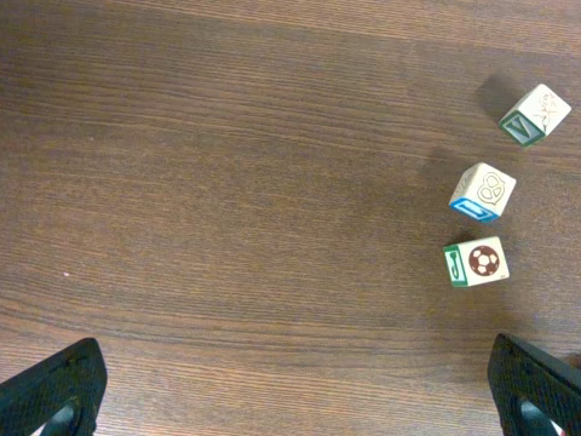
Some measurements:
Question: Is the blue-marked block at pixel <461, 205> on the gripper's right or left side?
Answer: The side of the gripper that the blue-marked block at pixel <461, 205> is on is the right.

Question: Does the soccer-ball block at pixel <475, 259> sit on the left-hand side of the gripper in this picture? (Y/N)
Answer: N

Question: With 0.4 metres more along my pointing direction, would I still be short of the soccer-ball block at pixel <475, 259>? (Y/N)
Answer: N

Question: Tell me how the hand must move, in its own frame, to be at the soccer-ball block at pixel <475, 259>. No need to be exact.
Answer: Using the gripper's own axes, the move from the fingertips to the soccer-ball block at pixel <475, 259> is 12 centimetres right, 7 centimetres down and 16 centimetres forward.

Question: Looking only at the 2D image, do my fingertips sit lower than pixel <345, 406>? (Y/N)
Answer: N.

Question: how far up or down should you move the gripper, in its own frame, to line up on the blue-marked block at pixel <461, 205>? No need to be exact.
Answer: The up/down move of the end effector in its own frame that lines it up with the blue-marked block at pixel <461, 205> is 5 centimetres down.

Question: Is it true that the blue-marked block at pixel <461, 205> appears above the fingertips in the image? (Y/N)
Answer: Y.

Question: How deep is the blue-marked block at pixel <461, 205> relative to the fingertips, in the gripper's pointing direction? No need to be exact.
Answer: The forward offset of the blue-marked block at pixel <461, 205> from the gripper's fingertips along the tool axis is 20 centimetres.

